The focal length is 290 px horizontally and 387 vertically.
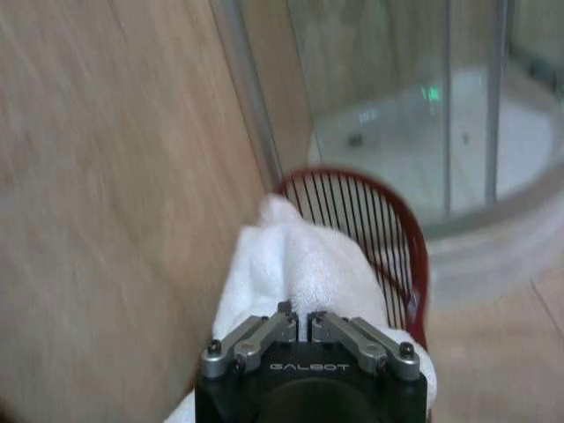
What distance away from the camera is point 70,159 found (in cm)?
23.0

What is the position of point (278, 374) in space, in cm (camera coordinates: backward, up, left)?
(-11.9, -5.0, 0.2)

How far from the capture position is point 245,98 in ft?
1.724

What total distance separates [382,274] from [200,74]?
35.9 centimetres

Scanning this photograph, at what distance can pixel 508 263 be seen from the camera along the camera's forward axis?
2.055 feet

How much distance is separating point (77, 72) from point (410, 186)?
1.917ft

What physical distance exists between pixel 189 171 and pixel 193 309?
0.131 m

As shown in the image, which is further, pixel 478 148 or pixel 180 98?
pixel 478 148

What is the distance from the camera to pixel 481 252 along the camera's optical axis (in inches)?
24.72

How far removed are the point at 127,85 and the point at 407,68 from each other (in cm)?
49.1

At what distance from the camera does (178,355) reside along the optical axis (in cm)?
31.8

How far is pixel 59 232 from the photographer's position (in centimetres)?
21.7

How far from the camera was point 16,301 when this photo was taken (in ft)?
0.621

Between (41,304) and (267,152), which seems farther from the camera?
(267,152)

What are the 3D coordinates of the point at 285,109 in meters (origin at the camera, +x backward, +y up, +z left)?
(-0.571, 0.158, -0.005)

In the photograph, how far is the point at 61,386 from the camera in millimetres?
209

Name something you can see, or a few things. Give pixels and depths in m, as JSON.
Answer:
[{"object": "hamper", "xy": [407, 230], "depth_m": 0.355}, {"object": "towel", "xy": [300, 264], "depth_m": 0.198}]
